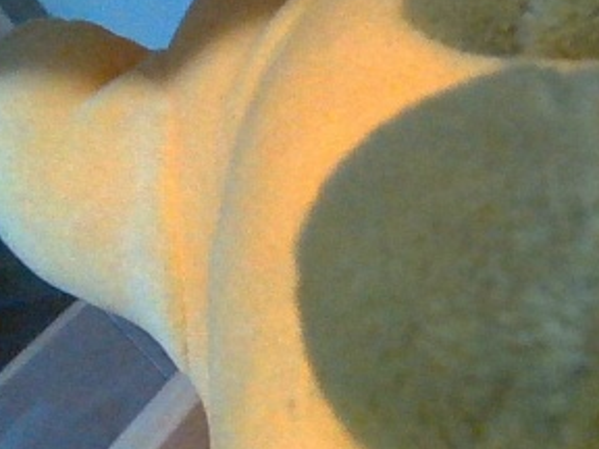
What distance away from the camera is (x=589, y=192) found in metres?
0.06

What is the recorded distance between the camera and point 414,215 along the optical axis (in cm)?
6.3

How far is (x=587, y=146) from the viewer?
61 millimetres

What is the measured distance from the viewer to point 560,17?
6.4 centimetres

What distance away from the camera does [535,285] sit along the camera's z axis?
0.195 feet

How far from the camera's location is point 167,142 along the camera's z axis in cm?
12.2

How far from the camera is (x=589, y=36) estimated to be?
0.07 meters

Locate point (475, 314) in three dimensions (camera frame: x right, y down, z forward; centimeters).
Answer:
(1.3, 0.7, 6.0)

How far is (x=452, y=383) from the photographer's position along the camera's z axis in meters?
0.06

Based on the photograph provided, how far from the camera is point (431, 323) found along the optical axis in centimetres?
6.1

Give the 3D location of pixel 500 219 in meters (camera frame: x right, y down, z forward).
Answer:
(0.015, 0.000, 0.061)

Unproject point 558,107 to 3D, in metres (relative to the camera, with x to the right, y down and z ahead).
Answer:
(0.020, -0.009, 0.063)
